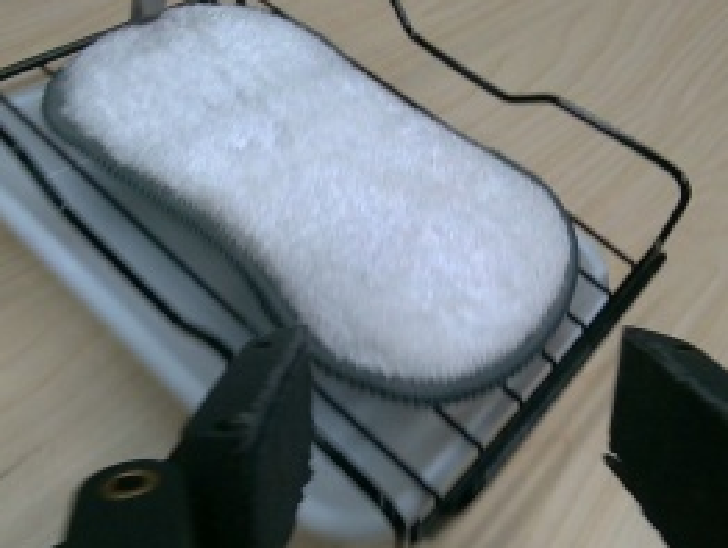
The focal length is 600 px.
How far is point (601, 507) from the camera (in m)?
0.187
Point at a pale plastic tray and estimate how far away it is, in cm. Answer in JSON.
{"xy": [340, 516], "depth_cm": 14.0}
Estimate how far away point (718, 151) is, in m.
0.299
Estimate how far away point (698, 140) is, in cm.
30.1
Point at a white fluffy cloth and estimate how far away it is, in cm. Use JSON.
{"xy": [401, 235], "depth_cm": 15.8}
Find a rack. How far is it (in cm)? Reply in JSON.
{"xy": [409, 460], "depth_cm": 17.1}
